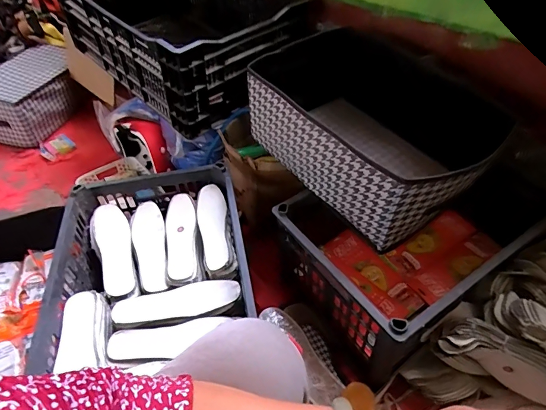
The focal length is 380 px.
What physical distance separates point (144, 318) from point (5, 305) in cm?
45.5

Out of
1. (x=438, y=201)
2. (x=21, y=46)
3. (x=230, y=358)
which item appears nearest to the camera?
(x=230, y=358)

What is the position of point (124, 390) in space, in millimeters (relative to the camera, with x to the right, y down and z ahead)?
(-112, 140, 289)

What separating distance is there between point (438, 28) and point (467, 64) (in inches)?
3.94

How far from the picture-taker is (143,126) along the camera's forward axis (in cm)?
117.3

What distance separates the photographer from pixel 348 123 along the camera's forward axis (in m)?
0.919

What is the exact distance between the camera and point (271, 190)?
92.7 centimetres

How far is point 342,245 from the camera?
36.54 inches

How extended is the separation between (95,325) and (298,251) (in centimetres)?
40.3

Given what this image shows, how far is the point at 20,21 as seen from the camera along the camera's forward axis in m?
1.624

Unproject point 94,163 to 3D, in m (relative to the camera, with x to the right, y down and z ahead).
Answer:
(-0.630, -0.147, 1.336)

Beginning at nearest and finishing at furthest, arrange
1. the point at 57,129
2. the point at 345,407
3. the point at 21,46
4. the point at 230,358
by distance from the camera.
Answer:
1. the point at 345,407
2. the point at 230,358
3. the point at 57,129
4. the point at 21,46

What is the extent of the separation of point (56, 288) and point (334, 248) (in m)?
0.591

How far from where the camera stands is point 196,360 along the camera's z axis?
1.181ft

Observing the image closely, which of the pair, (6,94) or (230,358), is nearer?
(230,358)

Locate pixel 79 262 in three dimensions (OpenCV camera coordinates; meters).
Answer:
(-0.407, 0.121, 0.801)

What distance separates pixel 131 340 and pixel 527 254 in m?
0.828

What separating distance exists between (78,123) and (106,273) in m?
0.896

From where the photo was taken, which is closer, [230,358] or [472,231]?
[230,358]

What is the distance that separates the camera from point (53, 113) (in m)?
1.478

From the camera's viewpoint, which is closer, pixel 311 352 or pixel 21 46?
pixel 311 352

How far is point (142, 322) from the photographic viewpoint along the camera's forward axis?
68.6 cm

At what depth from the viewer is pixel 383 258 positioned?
2.932 ft
